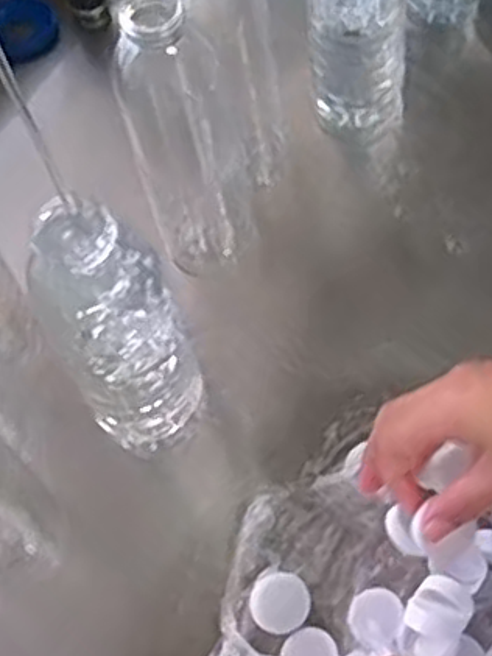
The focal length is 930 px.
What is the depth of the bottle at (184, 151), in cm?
55.7
